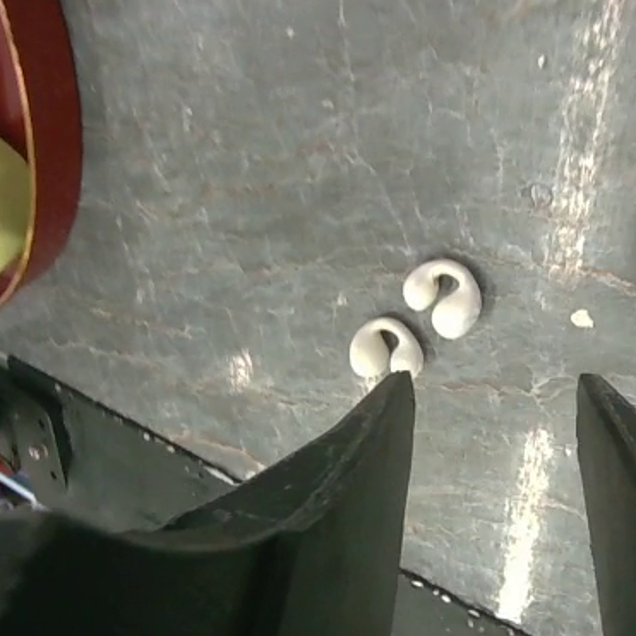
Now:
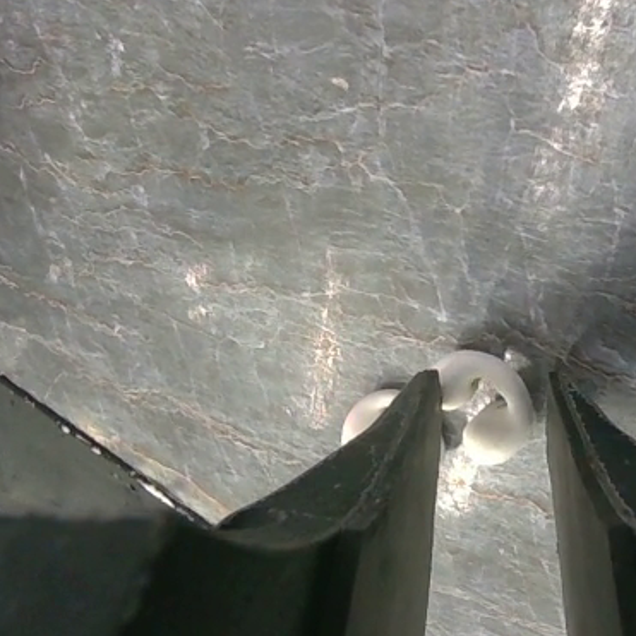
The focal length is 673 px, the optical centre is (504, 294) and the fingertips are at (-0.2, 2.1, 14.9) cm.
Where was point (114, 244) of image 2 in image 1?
[184, 258]
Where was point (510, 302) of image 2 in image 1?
[447, 228]
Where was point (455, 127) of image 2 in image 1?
[398, 117]
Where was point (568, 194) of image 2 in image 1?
[468, 144]
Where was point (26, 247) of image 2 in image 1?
[120, 279]
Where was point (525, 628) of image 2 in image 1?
[504, 506]
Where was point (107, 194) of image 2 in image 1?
[179, 220]
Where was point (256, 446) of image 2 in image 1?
[293, 402]
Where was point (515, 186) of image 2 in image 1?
[437, 146]
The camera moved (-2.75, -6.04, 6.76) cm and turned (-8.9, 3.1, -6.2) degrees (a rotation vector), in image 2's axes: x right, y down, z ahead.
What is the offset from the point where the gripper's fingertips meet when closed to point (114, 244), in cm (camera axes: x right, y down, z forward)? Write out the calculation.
In image 1: (184, 258)
Lens distortion: small
Corrected for the turn = (184, 258) rotated by (8.9, -3.1, 6.2) degrees = (141, 110)
Shift in y = 110 - 244 = -134 px
Pixels from centre = 110 - 294 = -184 px
Depth = (focal length * move down - pixels from centre * move ahead) / shift = (673 * (-6.04) - (-184) * 6.76) / (-134) = (-4064.92 - (-1243.84)) / (-134) = -2821.08 / (-134) = 21.1 cm
Right of the camera = (x - centre x) * depth / focal length = (114 - 504) * 21.1 / 673 = -12.2 cm
Down from the camera = (y - centre y) * depth / focal length = (244 - 294) * 21.1 / 673 = -1.6 cm
Offset = (right, down, depth) - fingertips = (-12.2, -1.6, 21.1) - (-0.2, 2.1, 14.9) = (-12.0, -3.7, 6.2) cm
Between the fingers? no
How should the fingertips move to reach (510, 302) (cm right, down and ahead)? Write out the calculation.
In image 1: (447, 228)
Lens distortion: small
Corrected for the turn = (447, 228) rotated by (8.9, -3.1, 6.2) degrees = (421, 111)
Shift in y = 111 - 302 = -191 px
Pixels from centre = 111 - 294 = -183 px
Depth = (focal length * move down - pixels from centre * move ahead) / shift = (673 * (-6.04) - (-183) * 6.76) / (-191) = (-4064.92 - (-1237.08)) / (-191) = -2827.84 / (-191) = 14.8 cm
Right of the camera = (x - centre x) * depth / focal length = (510 - 504) * 14.8 / 673 = 0.1 cm
Down from the camera = (y - centre y) * depth / focal length = (302 - 294) * 14.8 / 673 = 0.2 cm
Offset = (right, down, depth) - fingertips = (0.1, 0.2, 14.8) - (-0.2, 2.1, 14.9) = (0.3, -1.9, -0.1) cm
Between the fingers? maybe
